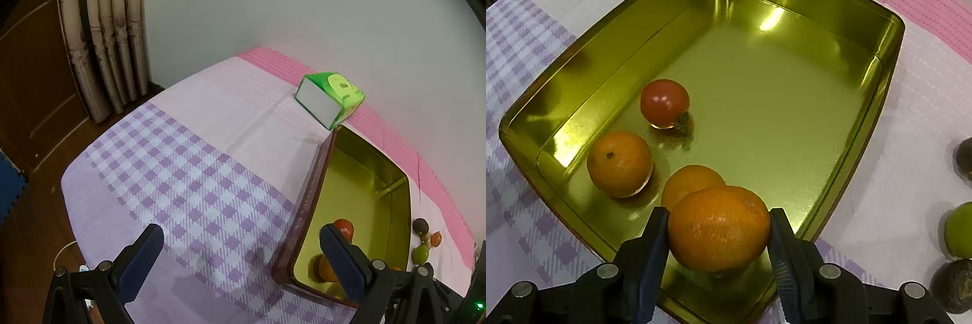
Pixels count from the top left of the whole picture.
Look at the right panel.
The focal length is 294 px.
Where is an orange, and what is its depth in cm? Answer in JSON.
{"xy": [718, 227], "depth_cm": 9.5}
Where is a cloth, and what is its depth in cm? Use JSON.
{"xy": [896, 150], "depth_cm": 17.9}
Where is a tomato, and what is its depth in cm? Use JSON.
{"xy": [663, 102], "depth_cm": 17.0}
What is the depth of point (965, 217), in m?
0.128
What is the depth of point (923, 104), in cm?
19.6
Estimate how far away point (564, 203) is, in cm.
16.0
